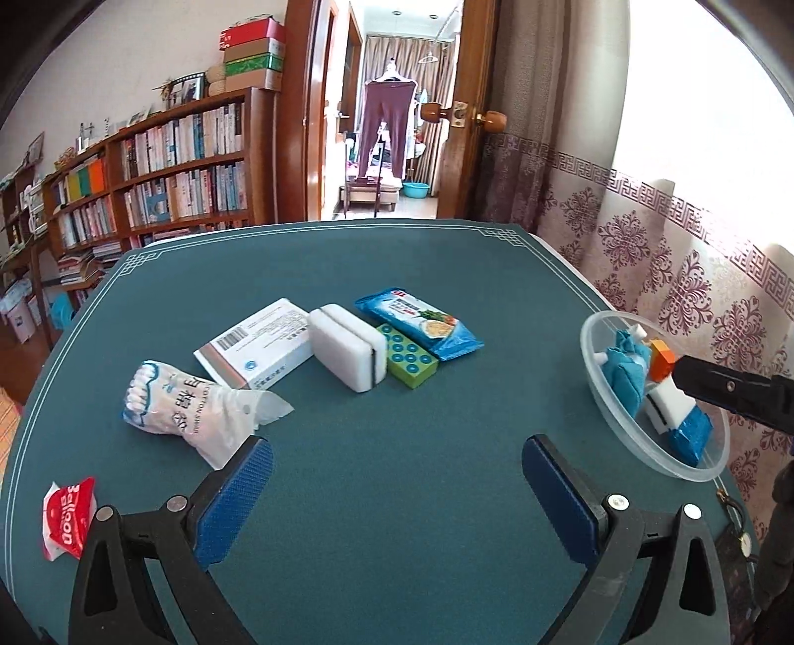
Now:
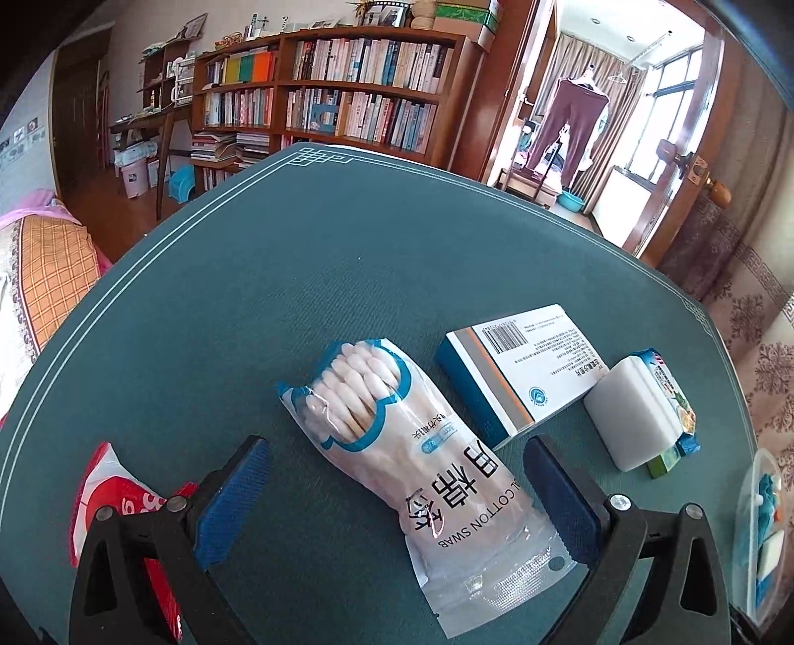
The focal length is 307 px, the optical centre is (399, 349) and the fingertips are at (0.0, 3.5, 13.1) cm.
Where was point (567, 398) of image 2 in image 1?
[276, 358]
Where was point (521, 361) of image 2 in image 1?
[241, 348]
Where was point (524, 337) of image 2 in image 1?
[246, 333]
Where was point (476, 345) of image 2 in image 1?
[211, 351]
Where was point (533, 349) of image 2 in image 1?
[251, 337]
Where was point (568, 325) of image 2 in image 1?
[288, 309]
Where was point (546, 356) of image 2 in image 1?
[262, 337]
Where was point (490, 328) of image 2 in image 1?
[221, 337]
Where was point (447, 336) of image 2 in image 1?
[193, 354]
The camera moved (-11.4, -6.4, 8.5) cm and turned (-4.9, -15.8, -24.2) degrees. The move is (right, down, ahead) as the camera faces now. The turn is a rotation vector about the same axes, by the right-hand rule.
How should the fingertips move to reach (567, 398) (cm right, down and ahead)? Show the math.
Match in image 1: (276, 358)
Lens distortion: too large to triangulate
Estimated depth: about 14.8 cm
Right of the camera: about 9.2 cm
Down from the camera: about 2.7 cm
Offset = (right, down, depth) - fingertips = (9.2, 2.7, 14.8) - (0.0, 3.5, 13.1) = (9.2, -0.8, 1.7) cm
Between the fingers? no
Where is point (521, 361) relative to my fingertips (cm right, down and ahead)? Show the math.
Match in image 1: (241, 348)
Lens distortion: too large to triangulate
Estimated depth: about 15.7 cm
Right of the camera: about 6.6 cm
Down from the camera: about 0.7 cm
Offset = (right, down, depth) - fingertips = (6.6, 0.7, 15.7) - (0.0, 3.5, 13.1) = (6.6, -2.8, 2.6) cm
Between the fingers? no
